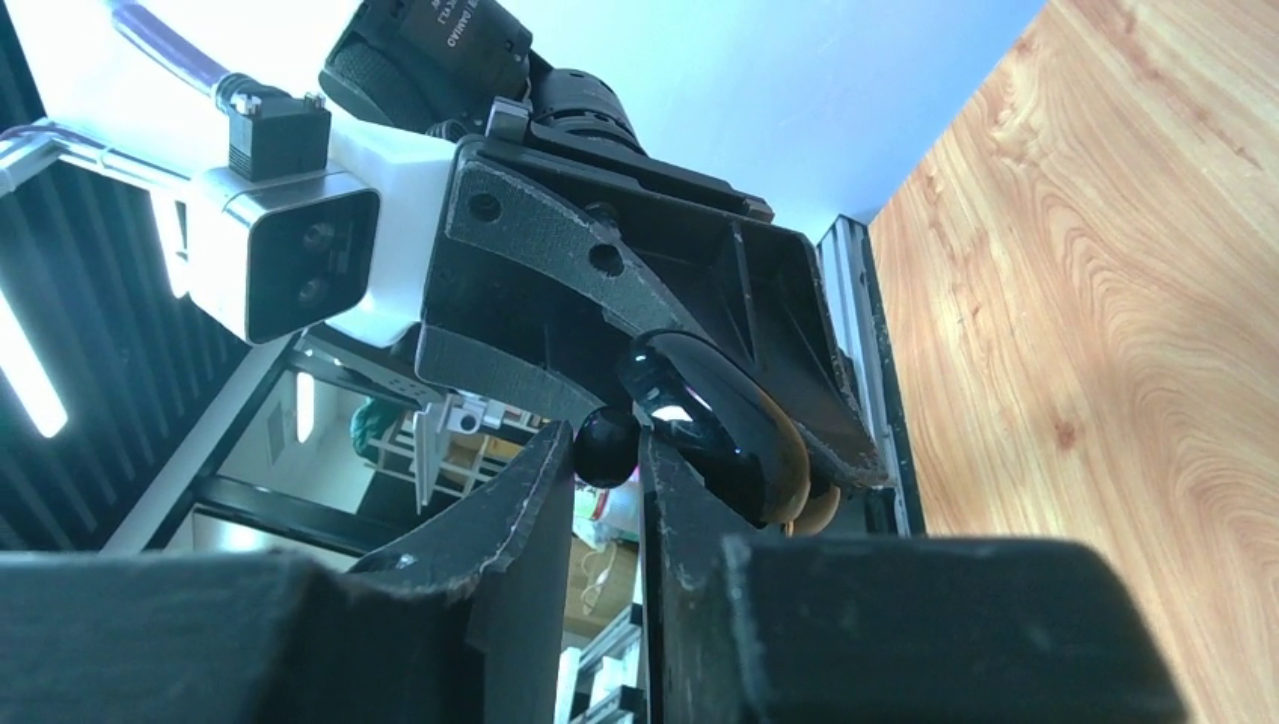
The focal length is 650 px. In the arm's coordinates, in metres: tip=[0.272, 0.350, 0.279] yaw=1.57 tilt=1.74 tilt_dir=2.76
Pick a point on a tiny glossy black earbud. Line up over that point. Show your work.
Tiny glossy black earbud: pixel (717, 415)
Where the gripper would land: right of the image
Offset right in the image ~ 0.023 m, after correcting for the viewing angle (in raw pixels, the point is left of the landing spot)
Offset up in the image ~ -0.015 m
Image right, in the arm's axes = (cos(yaw), sin(yaw)) = (cos(1.57), sin(1.57)) = (0.001, 1.000)
Image up, in the arm's axes = (-sin(yaw), cos(yaw)) = (-1.000, 0.001)
Move = offset right * image right + offset up * image up = 0.023 * (0.001, 1.000) + (-0.015) * (-1.000, 0.001) = (0.015, 0.023) m
Goal = tip + move = (0.272, 0.350) + (0.015, 0.023) = (0.287, 0.373) m
Distance to move = sqrt(0.015**2 + 0.023**2) = 0.027 m
Lined up before moving (within 0.02 m)? 0.027 >= 0.02, so no
